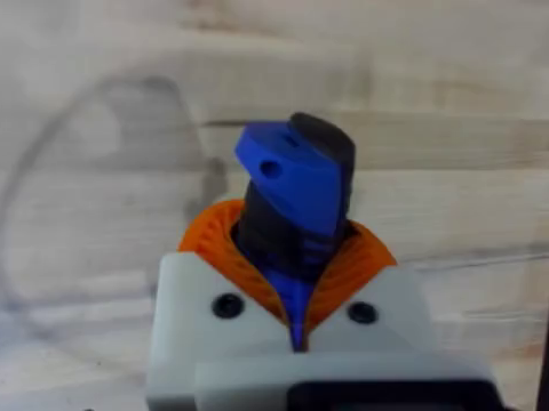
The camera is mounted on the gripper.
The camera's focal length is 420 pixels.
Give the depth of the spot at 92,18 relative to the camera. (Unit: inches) 9.8
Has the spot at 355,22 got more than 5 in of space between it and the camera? Yes.
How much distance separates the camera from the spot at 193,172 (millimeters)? 290
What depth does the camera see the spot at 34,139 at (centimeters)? 25.7
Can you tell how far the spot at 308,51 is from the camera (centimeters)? 29.3
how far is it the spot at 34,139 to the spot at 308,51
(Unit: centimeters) 18.5
